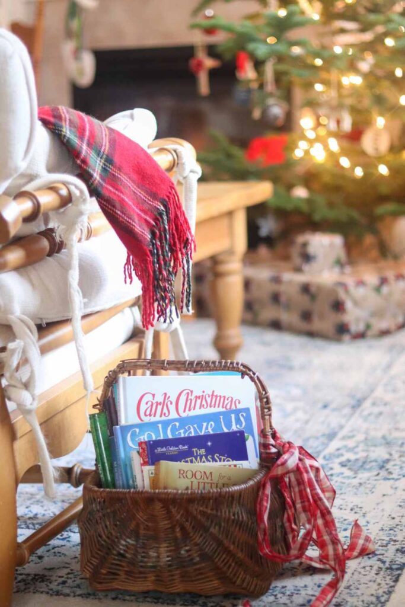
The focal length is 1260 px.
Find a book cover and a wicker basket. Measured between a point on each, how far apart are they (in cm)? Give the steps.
Book cover: pixel (182, 396), depth ≈ 209.6 cm
Wicker basket: pixel (180, 524), depth ≈ 199.9 cm
Difference across the image ≈ 19.5 cm
Depth difference = 209.6 − 199.9 = 9.7 cm
Distance = √(difference across the image² + depth difference²) = √(19.5² + 9.7²) = 21.8 cm
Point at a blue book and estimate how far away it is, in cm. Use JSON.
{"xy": [182, 431], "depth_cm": 206.6}
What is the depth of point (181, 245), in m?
2.107
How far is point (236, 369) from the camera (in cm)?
209.9
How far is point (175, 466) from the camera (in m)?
2.043
